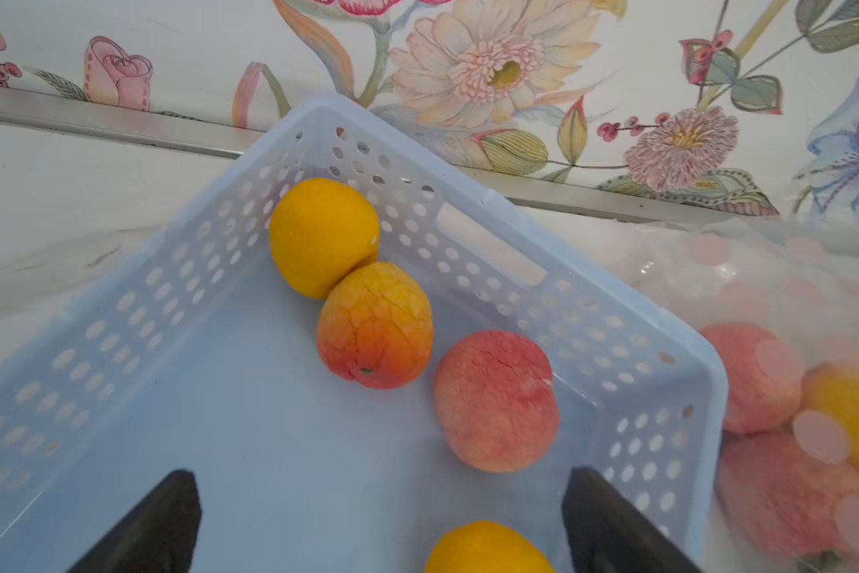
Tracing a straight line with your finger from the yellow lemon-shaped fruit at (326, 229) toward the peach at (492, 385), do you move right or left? right
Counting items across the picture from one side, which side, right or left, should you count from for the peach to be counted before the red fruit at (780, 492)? left
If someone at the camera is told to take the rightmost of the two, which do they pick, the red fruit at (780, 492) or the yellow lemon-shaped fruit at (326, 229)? the red fruit
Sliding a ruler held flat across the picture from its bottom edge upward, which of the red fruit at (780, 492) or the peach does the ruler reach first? the red fruit
